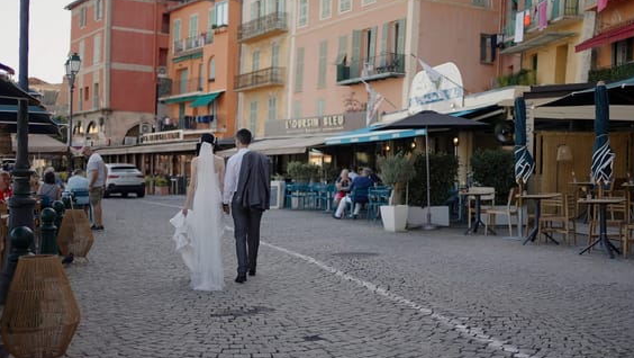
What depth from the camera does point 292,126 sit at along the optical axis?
31.7 m

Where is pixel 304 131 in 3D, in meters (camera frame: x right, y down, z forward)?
(-0.57, -2.09, 30.83)

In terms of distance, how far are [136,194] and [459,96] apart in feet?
51.1

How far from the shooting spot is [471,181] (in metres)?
17.9

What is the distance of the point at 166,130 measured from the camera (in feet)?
156

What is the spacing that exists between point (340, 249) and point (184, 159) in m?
35.4

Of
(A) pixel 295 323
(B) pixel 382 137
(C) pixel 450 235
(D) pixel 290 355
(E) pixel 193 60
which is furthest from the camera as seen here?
(E) pixel 193 60

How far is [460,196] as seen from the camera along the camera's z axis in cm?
1568

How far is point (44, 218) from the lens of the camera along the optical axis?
7.19 metres

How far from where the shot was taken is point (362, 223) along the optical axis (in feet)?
54.1

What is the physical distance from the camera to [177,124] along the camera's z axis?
46828mm

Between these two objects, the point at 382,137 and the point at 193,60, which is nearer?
the point at 382,137

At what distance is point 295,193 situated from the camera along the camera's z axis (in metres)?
23.0

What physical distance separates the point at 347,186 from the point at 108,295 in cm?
1253

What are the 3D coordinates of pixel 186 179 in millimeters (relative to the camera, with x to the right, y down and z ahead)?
(-6898, 30, 37113)

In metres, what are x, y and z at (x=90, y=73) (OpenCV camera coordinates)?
(-16.88, -7.83, 52.48)

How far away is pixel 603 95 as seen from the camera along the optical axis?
1051 cm

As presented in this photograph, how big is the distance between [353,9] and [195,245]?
2533 centimetres

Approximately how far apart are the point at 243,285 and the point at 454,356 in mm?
3277

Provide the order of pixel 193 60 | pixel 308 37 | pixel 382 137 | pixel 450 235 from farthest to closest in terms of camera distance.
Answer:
pixel 193 60
pixel 308 37
pixel 382 137
pixel 450 235

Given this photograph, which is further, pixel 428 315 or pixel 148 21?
pixel 148 21

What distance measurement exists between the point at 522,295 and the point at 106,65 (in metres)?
47.1

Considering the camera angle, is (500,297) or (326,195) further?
(326,195)
